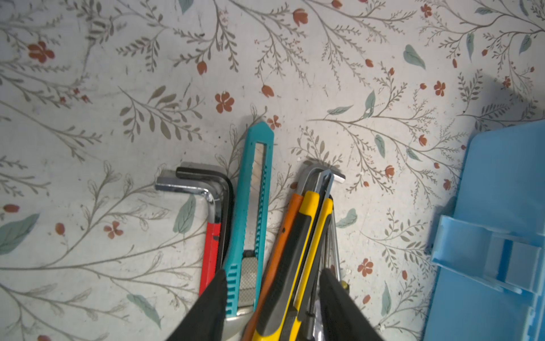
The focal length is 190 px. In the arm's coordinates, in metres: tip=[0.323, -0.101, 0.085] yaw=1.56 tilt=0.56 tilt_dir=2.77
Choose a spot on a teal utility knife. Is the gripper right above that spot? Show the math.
Teal utility knife: pixel (256, 207)
Going straight down, the gripper lands at: (253, 242)
Error right in the image ≈ 0.003 m
Error up in the image ≈ 0.026 m
Image right, in the arm's axes = (cos(yaw), sin(yaw)) = (cos(1.56), sin(1.56)) = (0.011, 1.000)
Image up, in the arm's axes = (-sin(yaw), cos(yaw)) = (-1.000, 0.011)
Move = error right · image right + error up · image up = 0.003 · (0.011, 1.000) + 0.026 · (-1.000, 0.011) = (-0.026, 0.003) m
Target = tip + move = (0.323, -0.101) + (-0.026, 0.003) = (0.297, -0.098) m
Length of the move = √((-0.026)² + 0.003²) = 0.026 m
Lined up (within 0.02 m)? 0.026 ≥ 0.02, so no
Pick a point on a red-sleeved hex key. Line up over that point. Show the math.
Red-sleeved hex key: pixel (212, 236)
Going straight down, the gripper lands at: (253, 242)
Error right in the image ≈ -0.033 m
Error up in the image ≈ 0.007 m
Image right, in the arm's axes = (cos(yaw), sin(yaw)) = (cos(1.56), sin(1.56)) = (0.011, 1.000)
Image up, in the arm's axes = (-sin(yaw), cos(yaw)) = (-1.000, 0.011)
Move = error right · image right + error up · image up = -0.033 · (0.011, 1.000) + 0.007 · (-1.000, 0.011) = (-0.007, -0.033) m
Target = tip + move = (0.323, -0.101) + (-0.007, -0.033) = (0.316, -0.134) m
Length of the move = √((-0.007)² + (-0.033)²) = 0.034 m
Lined up before moving (within 0.02 m)? 0.034 ≥ 0.02, so no
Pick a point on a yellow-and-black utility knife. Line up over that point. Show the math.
Yellow-and-black utility knife: pixel (297, 245)
Going straight down, the gripper lands at: (253, 242)
Error right in the image ≈ 0.033 m
Error up in the image ≈ -0.001 m
Image right, in the arm's axes = (cos(yaw), sin(yaw)) = (cos(1.56), sin(1.56)) = (0.011, 1.000)
Image up, in the arm's axes = (-sin(yaw), cos(yaw)) = (-1.000, 0.011)
Move = error right · image right + error up · image up = 0.033 · (0.011, 1.000) + (-0.001) · (-1.000, 0.011) = (0.001, 0.033) m
Target = tip + move = (0.323, -0.101) + (0.001, 0.033) = (0.324, -0.068) m
Length of the move = √(0.001² + 0.033²) = 0.033 m
Lined up before moving (within 0.02 m)? 0.033 ≥ 0.02, so no
